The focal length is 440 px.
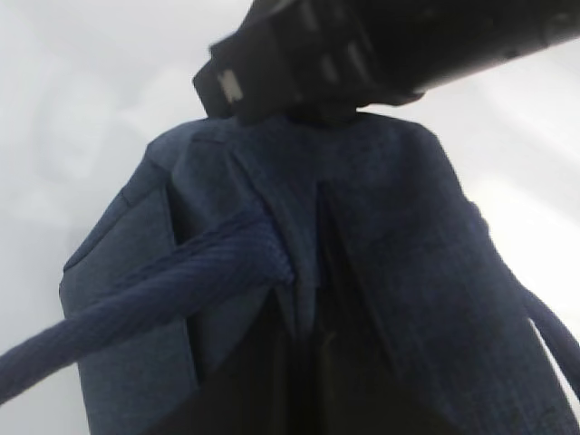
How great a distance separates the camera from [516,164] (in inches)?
15.11

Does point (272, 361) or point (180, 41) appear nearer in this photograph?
point (272, 361)

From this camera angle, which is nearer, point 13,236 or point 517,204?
point 13,236

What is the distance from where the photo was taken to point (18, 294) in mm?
258

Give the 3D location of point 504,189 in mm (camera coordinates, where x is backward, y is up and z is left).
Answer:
(-372, 11, -177)

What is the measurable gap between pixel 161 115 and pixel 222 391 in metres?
0.271

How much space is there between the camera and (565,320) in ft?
1.133

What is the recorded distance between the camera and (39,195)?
27.8 centimetres

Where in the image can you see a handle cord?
(155, 300)

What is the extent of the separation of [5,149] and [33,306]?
10.1cm

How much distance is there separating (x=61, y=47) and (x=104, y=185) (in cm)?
11.0

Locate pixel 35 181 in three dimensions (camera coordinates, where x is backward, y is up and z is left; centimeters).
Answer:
(-28.0, 1.3, 15.8)

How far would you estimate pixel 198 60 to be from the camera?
0.336m

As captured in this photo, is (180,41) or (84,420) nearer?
(84,420)

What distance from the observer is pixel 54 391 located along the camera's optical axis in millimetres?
248

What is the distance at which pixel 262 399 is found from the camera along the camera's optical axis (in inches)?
2.74

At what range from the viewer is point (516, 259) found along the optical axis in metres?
0.352

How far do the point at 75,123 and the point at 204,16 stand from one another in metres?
0.132
